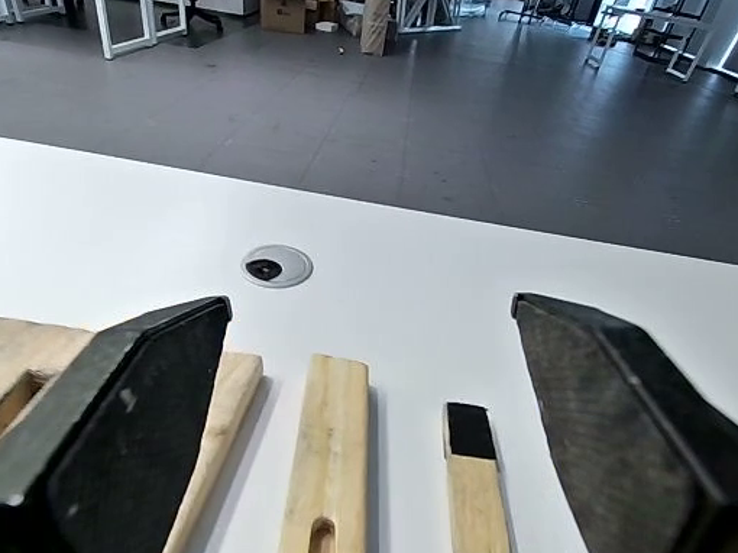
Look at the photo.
How far is the surface at [106, 387] from me, looking through this camera?
A. 30 millimetres
B. 62 millimetres
C. 127 millimetres
B
How far is the surface at [304, 406] from me, looking through this camera?
A. 135 millimetres
B. 233 millimetres
B
How far is the surface at [152, 342] from me, looking through this camera?
A. 136 millimetres
B. 37 millimetres
C. 71 millimetres
D. 19 millimetres
C
How far is the surface at [170, 520] from me, looking through this camera?
A. 74 millimetres
B. 39 millimetres
C. 11 millimetres
D. 21 millimetres
A
How far is the surface at [239, 219] from me, looking through this camera?
A. 405 millimetres
B. 845 millimetres
C. 194 millimetres
D. 93 millimetres
A
How far is the surface at [334, 316] from me, looking through this camera?
A. 186 millimetres
B. 556 millimetres
C. 962 millimetres
D. 322 millimetres
D
